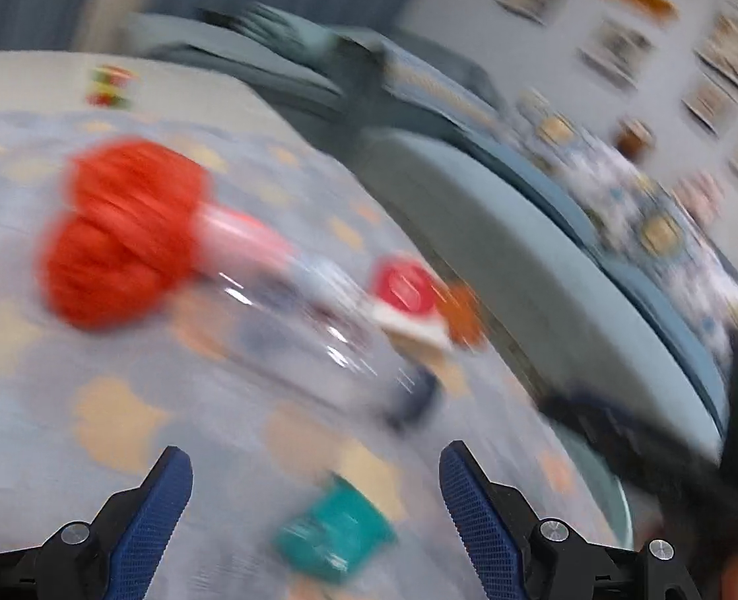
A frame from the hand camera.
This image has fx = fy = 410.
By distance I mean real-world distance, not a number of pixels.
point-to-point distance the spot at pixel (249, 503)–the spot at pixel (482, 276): 0.904 m.
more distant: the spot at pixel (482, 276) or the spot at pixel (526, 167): The spot at pixel (526, 167).
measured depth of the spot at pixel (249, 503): 0.174 m.
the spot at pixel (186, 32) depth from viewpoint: 1.067 m.
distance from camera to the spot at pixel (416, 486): 0.236 m.
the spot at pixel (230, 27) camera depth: 1.462 m.
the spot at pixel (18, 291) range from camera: 0.181 m.
